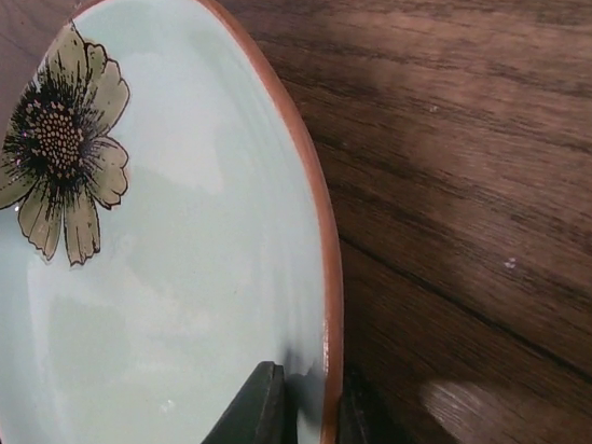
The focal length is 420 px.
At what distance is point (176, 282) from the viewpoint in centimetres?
13.6

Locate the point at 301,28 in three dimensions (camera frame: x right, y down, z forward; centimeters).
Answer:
(0.1, -5.4, 11.8)

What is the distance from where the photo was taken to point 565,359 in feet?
0.24

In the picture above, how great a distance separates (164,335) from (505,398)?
10.4 centimetres

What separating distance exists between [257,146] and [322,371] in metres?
0.06

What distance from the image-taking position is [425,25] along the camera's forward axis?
3.74 inches

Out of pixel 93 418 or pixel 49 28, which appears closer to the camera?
pixel 93 418

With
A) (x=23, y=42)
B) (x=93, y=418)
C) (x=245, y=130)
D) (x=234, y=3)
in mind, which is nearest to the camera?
(x=245, y=130)

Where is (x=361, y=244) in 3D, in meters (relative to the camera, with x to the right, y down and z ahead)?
(0.016, 0.005, 0.102)

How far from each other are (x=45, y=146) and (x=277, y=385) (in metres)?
0.15

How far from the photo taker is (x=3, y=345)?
19.0 centimetres

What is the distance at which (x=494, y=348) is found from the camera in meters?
0.08

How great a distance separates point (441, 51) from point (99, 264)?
0.473ft

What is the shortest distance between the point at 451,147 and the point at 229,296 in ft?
0.23

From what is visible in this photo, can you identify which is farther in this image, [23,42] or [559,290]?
[23,42]

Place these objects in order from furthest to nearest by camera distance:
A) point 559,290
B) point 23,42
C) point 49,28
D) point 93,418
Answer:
point 23,42
point 49,28
point 93,418
point 559,290

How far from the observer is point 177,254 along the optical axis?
0.14 metres

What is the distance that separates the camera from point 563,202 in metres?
0.08

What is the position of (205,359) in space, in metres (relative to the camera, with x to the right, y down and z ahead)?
(-0.027, 0.042, 0.126)

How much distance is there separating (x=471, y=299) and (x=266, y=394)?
0.148 ft

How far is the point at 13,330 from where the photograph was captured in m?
0.19

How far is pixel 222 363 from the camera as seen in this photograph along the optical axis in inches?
4.74

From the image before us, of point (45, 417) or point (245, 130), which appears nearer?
point (245, 130)
